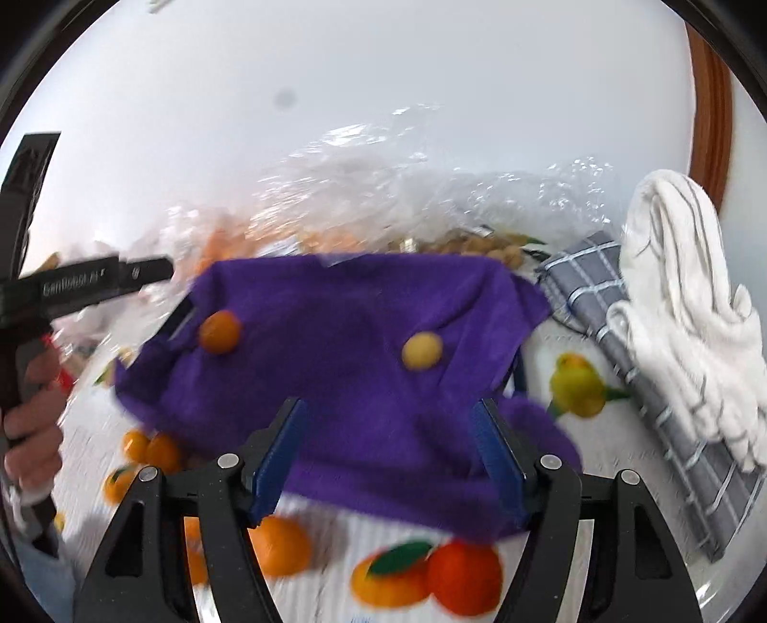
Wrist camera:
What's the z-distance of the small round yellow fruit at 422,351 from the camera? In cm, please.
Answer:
Approximately 20.3 centimeters.
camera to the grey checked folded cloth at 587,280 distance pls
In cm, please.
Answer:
About 22.2 centimeters from the camera.
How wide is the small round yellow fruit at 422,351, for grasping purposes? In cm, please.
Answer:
Probably around 3.0 centimeters.
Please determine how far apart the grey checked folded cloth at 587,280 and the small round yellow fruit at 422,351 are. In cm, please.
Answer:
~16.8 centimeters
